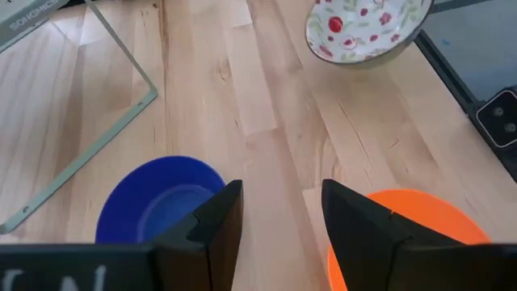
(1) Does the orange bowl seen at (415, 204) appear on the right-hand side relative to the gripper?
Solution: yep
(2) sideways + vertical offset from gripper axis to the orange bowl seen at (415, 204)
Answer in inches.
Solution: right by 4.4 inches, down by 2.3 inches
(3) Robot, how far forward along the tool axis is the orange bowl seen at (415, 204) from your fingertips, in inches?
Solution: 3.3 inches
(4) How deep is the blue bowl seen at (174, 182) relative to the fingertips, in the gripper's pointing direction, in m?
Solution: 0.142 meters
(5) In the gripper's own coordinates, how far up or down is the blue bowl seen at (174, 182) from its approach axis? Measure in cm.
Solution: down by 6.9 centimeters
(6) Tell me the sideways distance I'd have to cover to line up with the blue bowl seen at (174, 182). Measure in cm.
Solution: left by 9.8 centimeters
